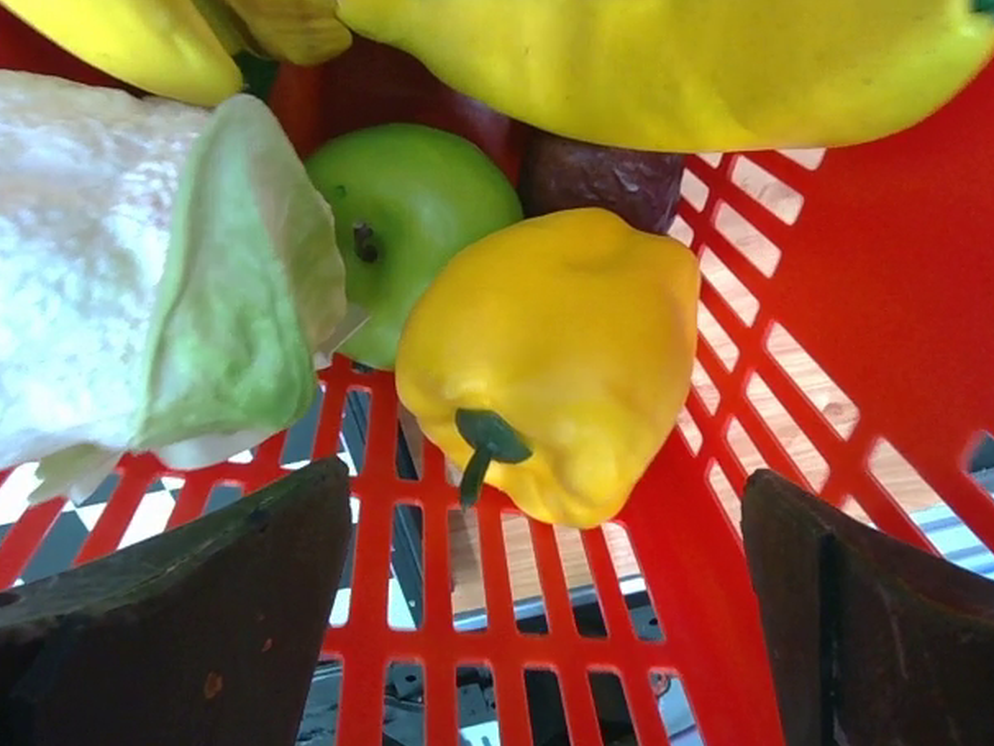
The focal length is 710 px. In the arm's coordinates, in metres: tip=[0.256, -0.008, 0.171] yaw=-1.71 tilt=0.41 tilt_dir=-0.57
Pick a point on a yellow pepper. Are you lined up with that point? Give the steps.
Yellow pepper: at (558, 359)
Where the gripper would land: (535, 435)
Offset right in the image ≈ 0.007 m
Offset up in the image ≈ 0.015 m
Image right, in the arm's axes = (cos(yaw), sin(yaw)) = (cos(-1.71), sin(-1.71)) = (-0.139, -0.990)
Image up, in the arm's axes = (-sin(yaw), cos(yaw)) = (0.990, -0.139)
Move = offset right × image right + offset up × image up = 0.007 × (-0.139, -0.990) + 0.015 × (0.990, -0.139) = (0.014, -0.009) m
New position = tip + move = (0.256, -0.008) + (0.014, -0.009) = (0.270, -0.017) m
Length of the move = √(0.014² + (-0.009)²) = 0.017 m
Lined up (within 0.02 m)? 0.017 < 0.02, so yes
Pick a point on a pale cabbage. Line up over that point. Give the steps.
Pale cabbage: at (81, 310)
Where the gripper would land: (535, 435)
Offset right in the image ≈ -0.077 m
Offset up in the image ≈ 0.044 m
Image right, in the arm's axes = (cos(yaw), sin(yaw)) = (cos(-1.71), sin(-1.71)) = (-0.139, -0.990)
Image up, in the arm's axes = (-sin(yaw), cos(yaw)) = (0.990, -0.139)
Move = offset right × image right + offset up × image up = -0.077 × (-0.139, -0.990) + 0.044 × (0.990, -0.139) = (0.054, 0.070) m
New position = tip + move = (0.256, -0.008) + (0.054, 0.070) = (0.310, 0.062) m
Length of the move = √(0.054² + 0.070²) = 0.088 m
Lined up before the move (within 0.02 m)? 0.088 ≥ 0.02, so no
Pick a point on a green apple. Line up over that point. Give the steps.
Green apple: at (401, 205)
Where the gripper would land: (535, 435)
Offset right in the image ≈ -0.028 m
Offset up in the image ≈ 0.037 m
Image right, in the arm's axes = (cos(yaw), sin(yaw)) = (cos(-1.71), sin(-1.71)) = (-0.139, -0.990)
Image up, in the arm's axes = (-sin(yaw), cos(yaw)) = (0.990, -0.139)
Move = offset right × image right + offset up × image up = -0.028 × (-0.139, -0.990) + 0.037 × (0.990, -0.139) = (0.041, 0.023) m
New position = tip + move = (0.256, -0.008) + (0.041, 0.023) = (0.297, 0.015) m
Length of the move = √(0.041² + 0.023²) = 0.047 m
Lined up before the move (within 0.02 m)? 0.047 ≥ 0.02, so no
